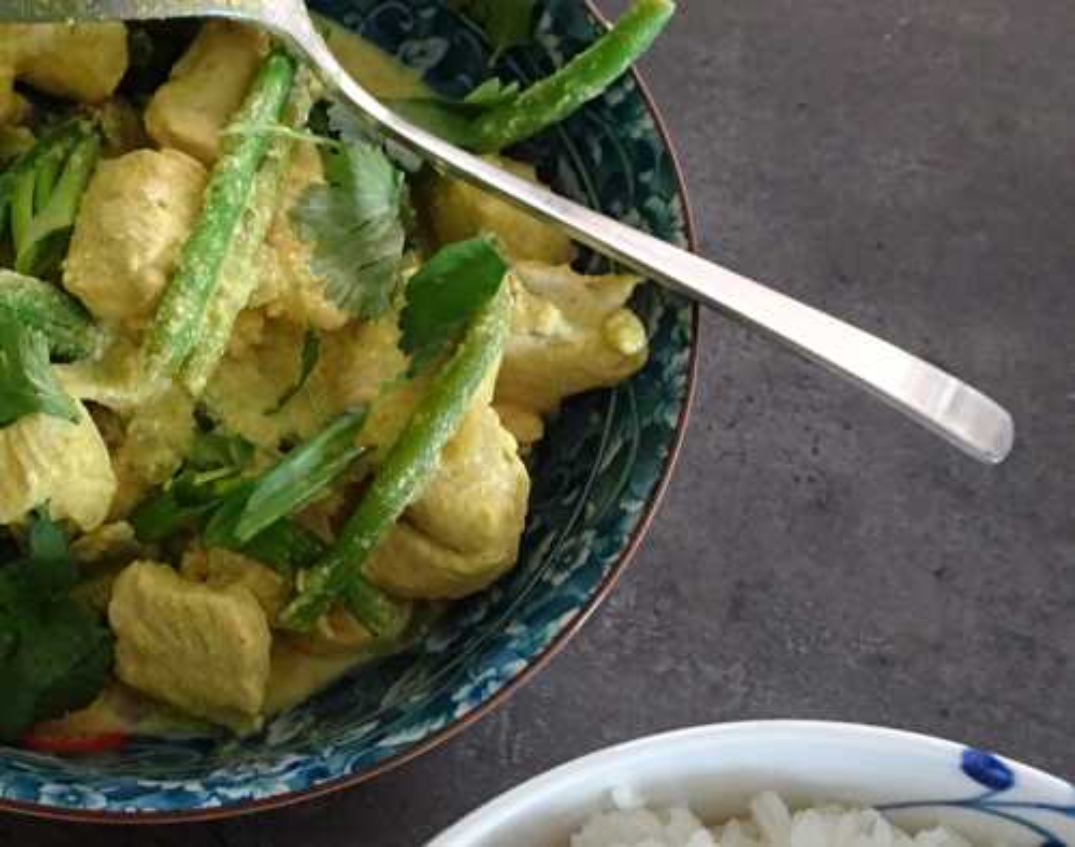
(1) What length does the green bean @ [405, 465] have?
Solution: 74 millimetres
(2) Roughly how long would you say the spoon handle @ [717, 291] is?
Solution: 158 millimetres
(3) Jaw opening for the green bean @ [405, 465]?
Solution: 9 millimetres
